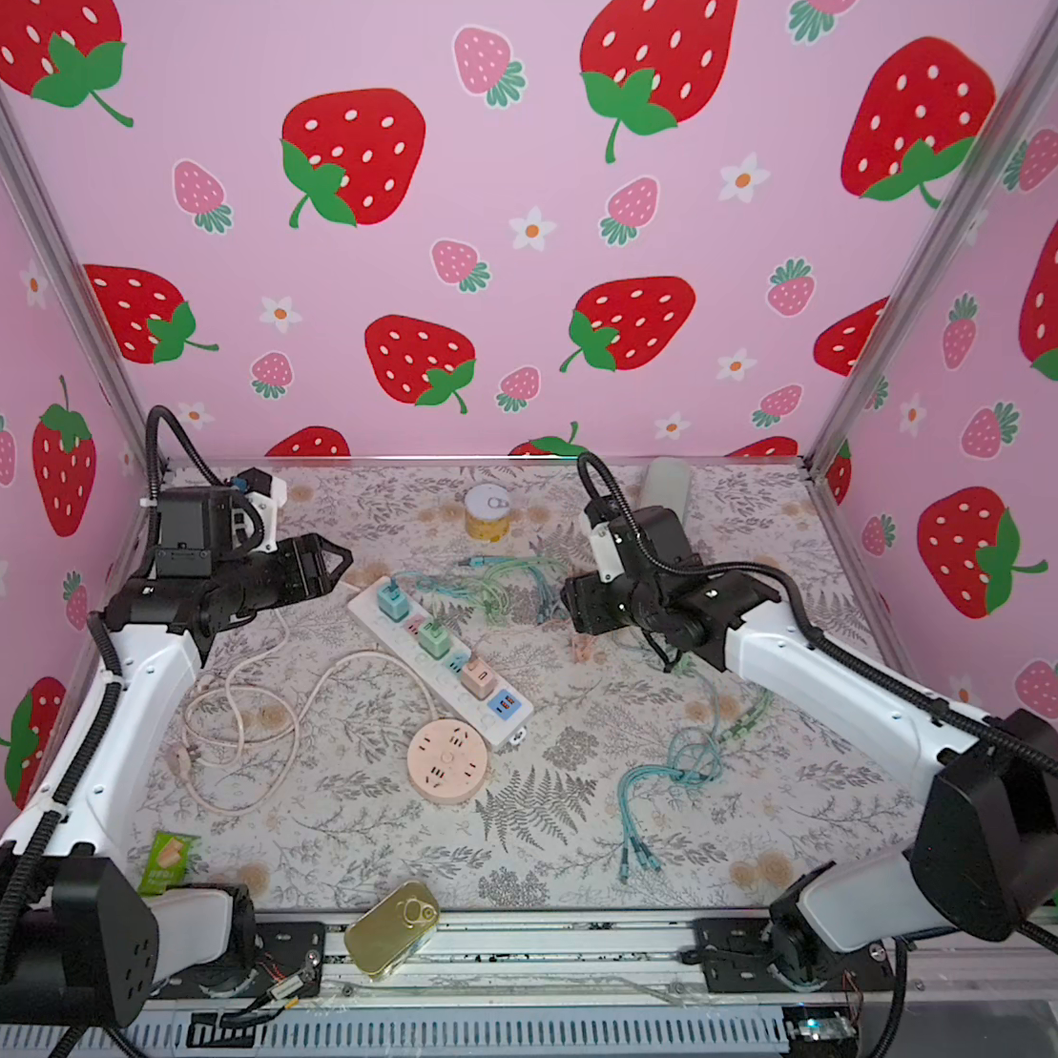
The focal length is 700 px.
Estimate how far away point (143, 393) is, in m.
1.165
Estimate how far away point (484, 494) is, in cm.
111.2
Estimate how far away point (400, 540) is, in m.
1.139
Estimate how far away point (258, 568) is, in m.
0.690
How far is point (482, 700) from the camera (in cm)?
92.1
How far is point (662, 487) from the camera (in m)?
1.172
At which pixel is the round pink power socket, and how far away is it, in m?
(447, 759), 0.873 m
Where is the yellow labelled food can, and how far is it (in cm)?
(487, 507), 110.5 cm
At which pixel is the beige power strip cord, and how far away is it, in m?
(288, 776), 0.889 m
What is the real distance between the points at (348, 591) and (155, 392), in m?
0.475
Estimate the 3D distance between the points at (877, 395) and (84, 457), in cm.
125.1
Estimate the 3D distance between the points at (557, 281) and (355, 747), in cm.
71.7
